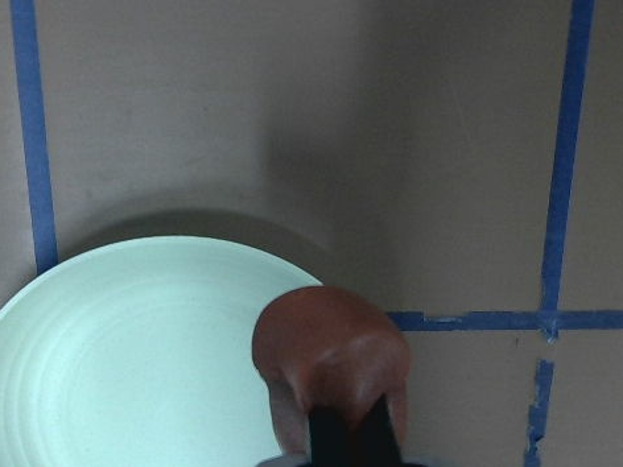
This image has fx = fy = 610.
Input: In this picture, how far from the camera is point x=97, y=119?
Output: 26.4 centimeters
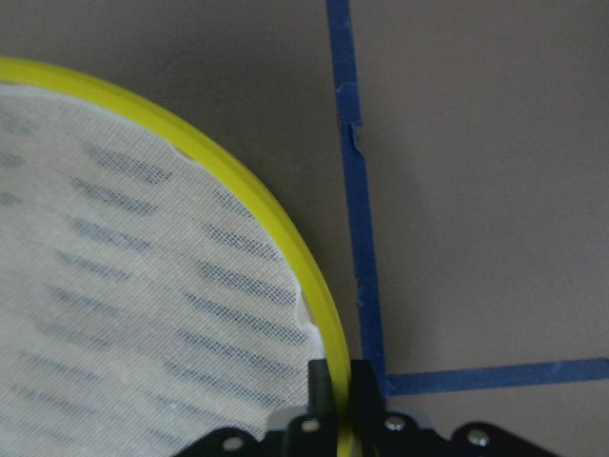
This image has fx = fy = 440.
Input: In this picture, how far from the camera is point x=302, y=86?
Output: 19.2 centimeters
